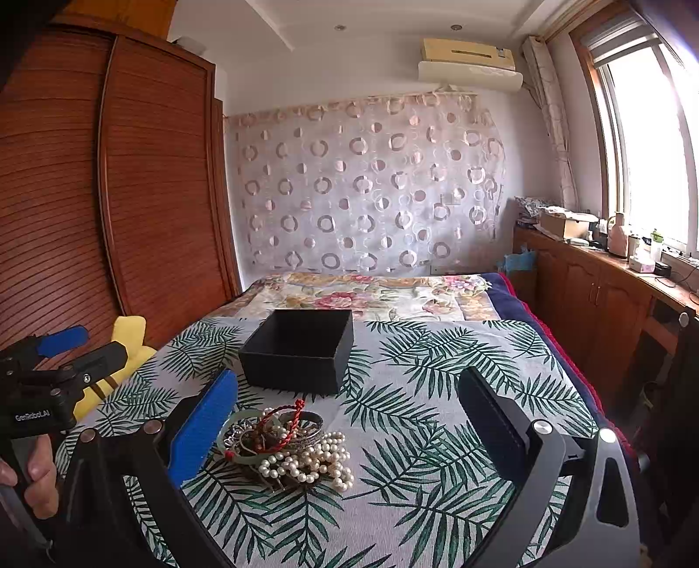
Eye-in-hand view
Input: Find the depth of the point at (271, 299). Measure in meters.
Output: 1.311 meters.
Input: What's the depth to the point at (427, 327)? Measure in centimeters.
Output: 44.3 centimeters.
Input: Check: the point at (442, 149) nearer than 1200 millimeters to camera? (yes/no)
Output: No.
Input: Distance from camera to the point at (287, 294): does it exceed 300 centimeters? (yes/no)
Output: No.
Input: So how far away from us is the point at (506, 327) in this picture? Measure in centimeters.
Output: 40.5 centimeters.
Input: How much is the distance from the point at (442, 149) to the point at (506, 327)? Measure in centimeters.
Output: 189.9 centimeters.
